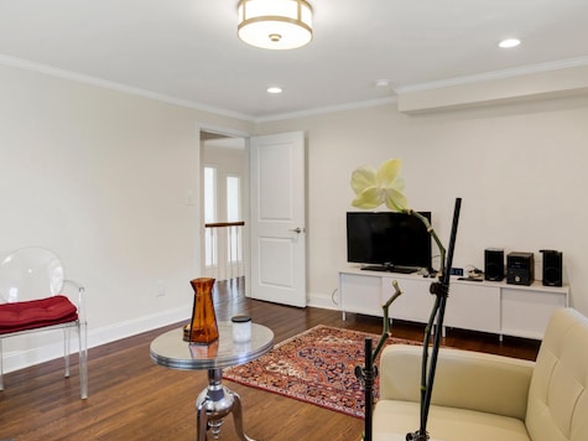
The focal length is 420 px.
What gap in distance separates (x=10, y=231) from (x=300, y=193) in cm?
273

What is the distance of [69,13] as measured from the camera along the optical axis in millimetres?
2469

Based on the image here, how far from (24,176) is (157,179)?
45.8 inches

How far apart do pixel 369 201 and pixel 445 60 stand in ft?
9.32

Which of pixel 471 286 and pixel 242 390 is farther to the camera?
pixel 471 286

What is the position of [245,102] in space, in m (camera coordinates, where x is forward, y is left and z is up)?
(4.59, 0.52, 1.29)

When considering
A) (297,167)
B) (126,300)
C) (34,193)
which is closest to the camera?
(34,193)

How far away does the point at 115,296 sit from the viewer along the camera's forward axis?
3.98 metres

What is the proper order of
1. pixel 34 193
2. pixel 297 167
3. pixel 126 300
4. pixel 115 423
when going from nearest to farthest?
pixel 115 423, pixel 34 193, pixel 126 300, pixel 297 167

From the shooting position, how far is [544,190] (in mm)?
3529

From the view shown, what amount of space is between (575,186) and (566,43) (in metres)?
1.23

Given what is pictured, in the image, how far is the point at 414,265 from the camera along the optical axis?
4.04 m

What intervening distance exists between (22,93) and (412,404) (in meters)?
3.48

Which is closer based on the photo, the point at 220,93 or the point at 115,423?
the point at 115,423

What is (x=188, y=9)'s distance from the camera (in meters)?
2.38

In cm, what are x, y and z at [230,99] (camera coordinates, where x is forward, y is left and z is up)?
(449, 66, 129)

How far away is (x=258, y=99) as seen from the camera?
4.48m

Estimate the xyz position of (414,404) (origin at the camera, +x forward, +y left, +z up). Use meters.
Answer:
(1.68, -0.48, -0.73)

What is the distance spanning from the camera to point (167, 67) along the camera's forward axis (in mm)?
3411

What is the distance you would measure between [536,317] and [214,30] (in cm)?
329

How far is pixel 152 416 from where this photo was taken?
2.57 metres

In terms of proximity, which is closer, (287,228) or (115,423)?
(115,423)

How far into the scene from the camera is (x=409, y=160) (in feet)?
13.9
